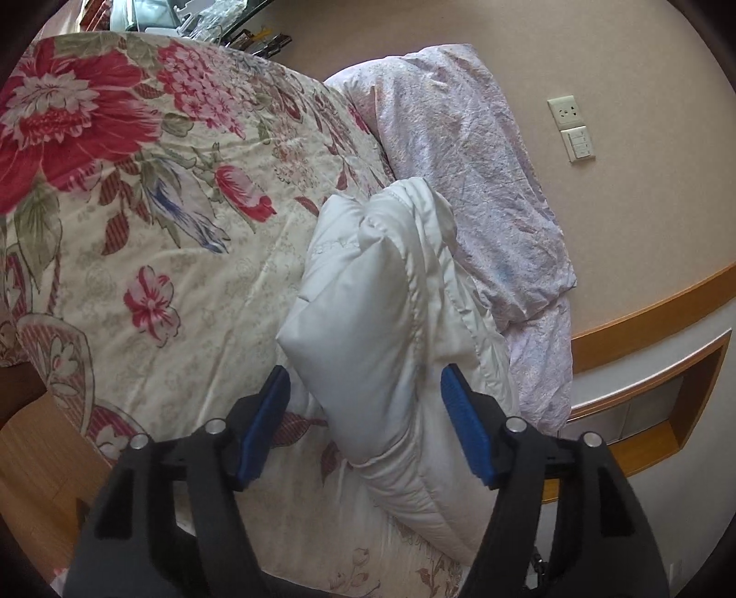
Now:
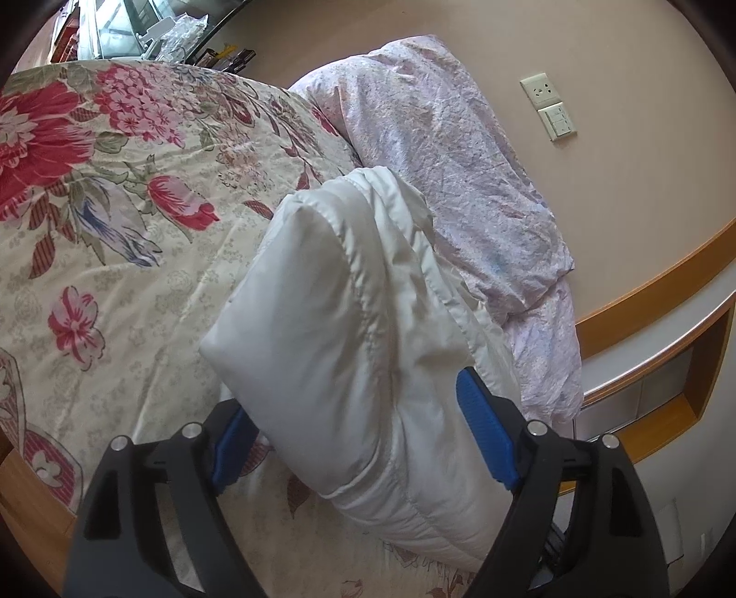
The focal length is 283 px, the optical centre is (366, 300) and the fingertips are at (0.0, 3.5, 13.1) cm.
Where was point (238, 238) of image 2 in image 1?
[291, 232]
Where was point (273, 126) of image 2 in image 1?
[318, 122]
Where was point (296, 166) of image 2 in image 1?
[336, 164]
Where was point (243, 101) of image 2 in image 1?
[292, 96]
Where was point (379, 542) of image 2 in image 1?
[385, 515]
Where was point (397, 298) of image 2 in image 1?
[428, 307]
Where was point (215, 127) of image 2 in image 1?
[270, 120]
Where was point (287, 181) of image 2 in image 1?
[329, 179]
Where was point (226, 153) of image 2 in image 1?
[280, 148]
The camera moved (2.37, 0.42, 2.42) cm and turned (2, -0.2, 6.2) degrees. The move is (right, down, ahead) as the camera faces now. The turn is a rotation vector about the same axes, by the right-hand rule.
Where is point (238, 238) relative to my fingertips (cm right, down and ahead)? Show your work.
Match in image 1: (291, 232)
Lens distortion: too large to triangulate
Depth ≈ 15.1 cm
Right of the camera ≈ -7.6 cm
Down from the camera ≈ -3.6 cm
Offset = (right, down, depth) - fingertips = (-7.6, -3.6, 15.1) - (0.0, 3.5, 13.1) = (-7.6, -7.1, 2.0) cm
Between the fingers? no
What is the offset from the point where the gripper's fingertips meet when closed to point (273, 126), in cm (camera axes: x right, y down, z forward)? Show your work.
Match in image 1: (318, 122)
Lens distortion: too large to triangulate
Depth ≈ 24.0 cm
Right of the camera ≈ -9.6 cm
Down from the camera ≈ -18.0 cm
Offset = (right, down, depth) - fingertips = (-9.6, -18.0, 24.0) - (0.0, 3.5, 13.1) = (-9.6, -21.5, 10.9) cm
Between the fingers? no
